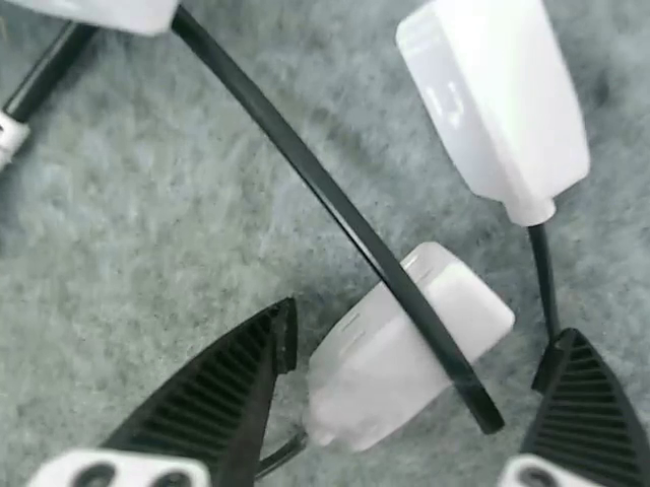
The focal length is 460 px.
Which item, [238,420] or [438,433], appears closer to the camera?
[238,420]

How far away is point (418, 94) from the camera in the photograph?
11.8cm

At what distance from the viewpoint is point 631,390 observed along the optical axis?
5.55 inches

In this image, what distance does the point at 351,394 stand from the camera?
10.2 centimetres

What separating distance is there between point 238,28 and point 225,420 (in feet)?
0.291

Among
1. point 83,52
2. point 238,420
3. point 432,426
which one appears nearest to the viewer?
point 238,420

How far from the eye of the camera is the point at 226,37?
4.37 inches

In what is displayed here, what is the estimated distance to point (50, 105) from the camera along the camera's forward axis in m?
0.109

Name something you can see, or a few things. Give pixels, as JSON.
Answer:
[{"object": "black cable", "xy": [325, 194]}]

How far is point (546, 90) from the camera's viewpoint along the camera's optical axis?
3.70 inches

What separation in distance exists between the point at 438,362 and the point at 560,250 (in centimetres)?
5.6

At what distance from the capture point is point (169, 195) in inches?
4.57

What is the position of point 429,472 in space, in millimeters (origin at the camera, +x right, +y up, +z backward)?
(28, -69, -138)

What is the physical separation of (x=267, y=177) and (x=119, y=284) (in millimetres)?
47

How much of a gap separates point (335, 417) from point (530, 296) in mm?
67

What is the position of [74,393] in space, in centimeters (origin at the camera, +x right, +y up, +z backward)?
(-6.9, -4.0, -12.2)

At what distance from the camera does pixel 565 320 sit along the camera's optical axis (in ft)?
0.441
